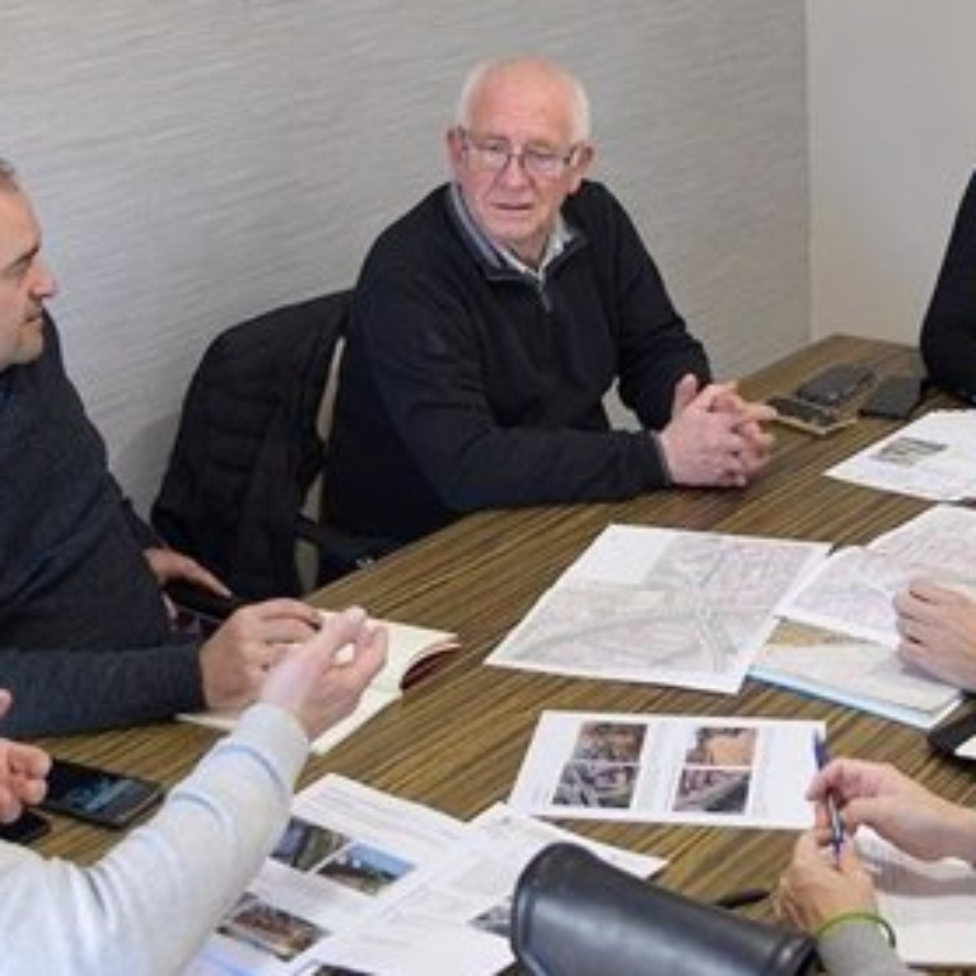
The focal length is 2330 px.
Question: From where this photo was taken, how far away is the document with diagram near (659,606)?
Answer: 2.29 meters

